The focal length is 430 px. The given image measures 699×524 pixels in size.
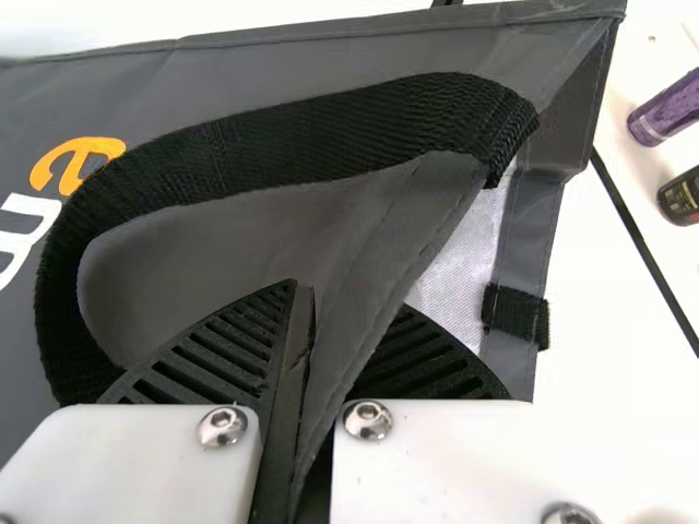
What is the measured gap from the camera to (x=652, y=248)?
51.3 centimetres

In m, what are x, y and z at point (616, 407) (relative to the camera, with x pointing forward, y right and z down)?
(0.442, 0.280, 0.160)

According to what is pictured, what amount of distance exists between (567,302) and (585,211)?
123 millimetres

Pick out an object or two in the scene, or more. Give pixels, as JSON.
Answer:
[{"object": "bag", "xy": [360, 263]}]

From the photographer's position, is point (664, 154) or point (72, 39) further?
point (664, 154)

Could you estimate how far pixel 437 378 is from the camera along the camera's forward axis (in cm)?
8.9

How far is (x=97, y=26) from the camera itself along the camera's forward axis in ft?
1.047

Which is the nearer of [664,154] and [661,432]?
[661,432]

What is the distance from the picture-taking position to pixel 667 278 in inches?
19.87

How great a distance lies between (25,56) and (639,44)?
75.7 centimetres

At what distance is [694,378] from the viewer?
47.3cm

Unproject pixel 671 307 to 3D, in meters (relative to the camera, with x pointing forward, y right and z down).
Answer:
(0.494, 0.377, 0.061)

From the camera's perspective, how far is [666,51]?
0.634m

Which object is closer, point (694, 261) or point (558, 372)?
point (558, 372)

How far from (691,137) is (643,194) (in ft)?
0.482

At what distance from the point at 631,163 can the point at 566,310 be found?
0.238 meters

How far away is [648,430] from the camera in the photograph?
1.450 feet

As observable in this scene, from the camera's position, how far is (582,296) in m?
0.474
